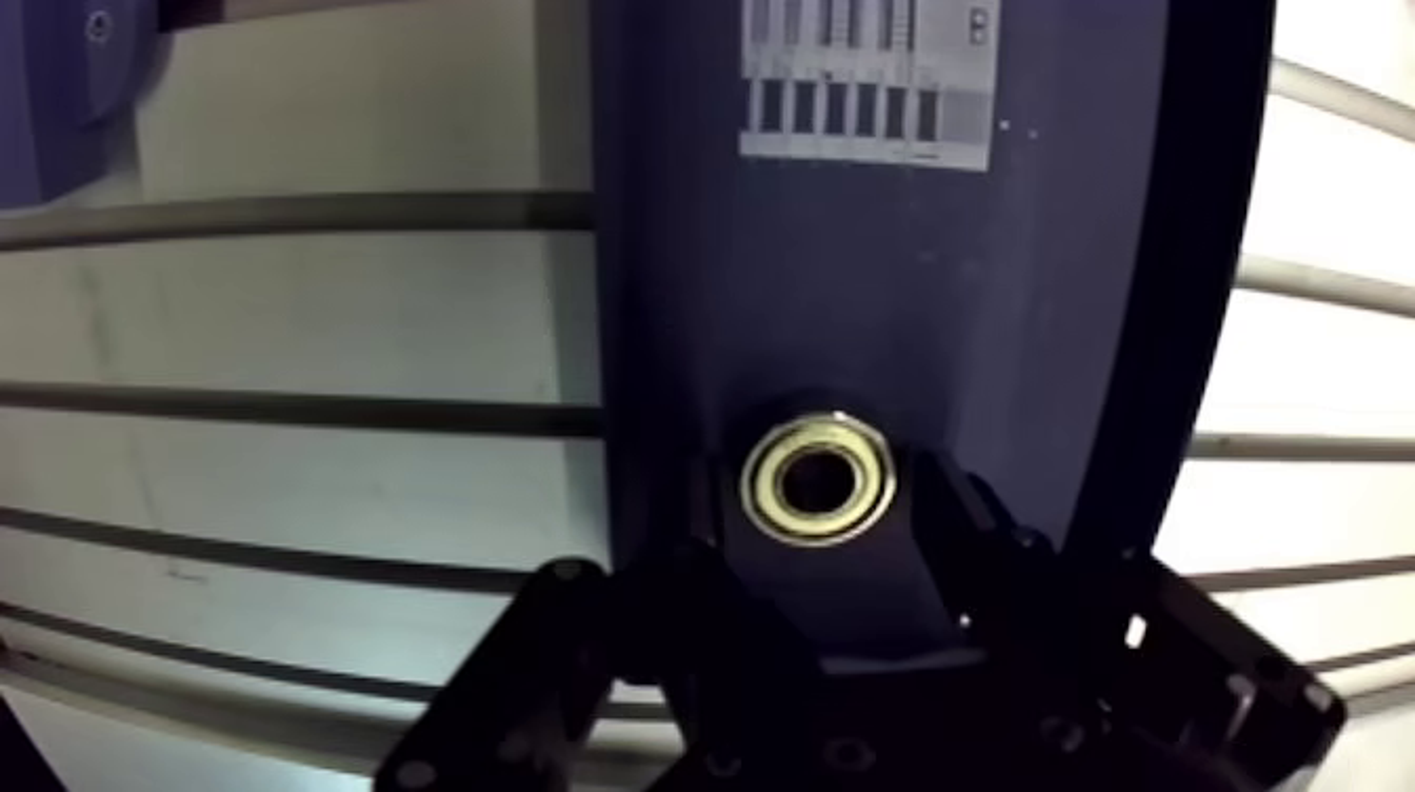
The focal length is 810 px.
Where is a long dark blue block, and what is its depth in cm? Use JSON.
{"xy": [906, 274], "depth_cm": 16.1}
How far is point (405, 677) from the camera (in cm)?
23.0
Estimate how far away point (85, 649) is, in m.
0.24
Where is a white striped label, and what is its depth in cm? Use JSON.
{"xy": [864, 87], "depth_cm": 14.3}
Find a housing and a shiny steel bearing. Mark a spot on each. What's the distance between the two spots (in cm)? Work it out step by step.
Housing: at (55, 97), depth ≈ 13.0 cm
Shiny steel bearing: at (773, 483), depth ≈ 17.3 cm
Gap across the image ≈ 18.0 cm
Depth gap = 17.3 − 13.0 = 4.3 cm
Straight-line distance = √(gap across the image² + depth gap²) = √(18.0² + 4.3²) = 18.5 cm
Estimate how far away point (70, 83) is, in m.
0.13
